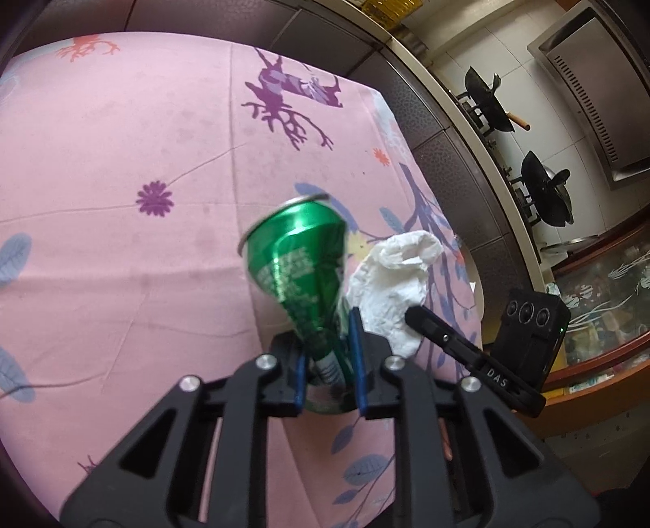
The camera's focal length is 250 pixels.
Prompt: What is the distance between pixel (542, 252) and pixel (451, 207), measured point to point? (Unit: centimetres) Roughly is fine.
Response: 51

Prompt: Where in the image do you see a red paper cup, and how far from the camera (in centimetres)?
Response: Not visible.

Prompt: Which of these is closer to the viewer: pixel (505, 259) or the crushed green can?
Response: crushed green can

Prompt: Locate the tissue with one point.
Response: (389, 280)

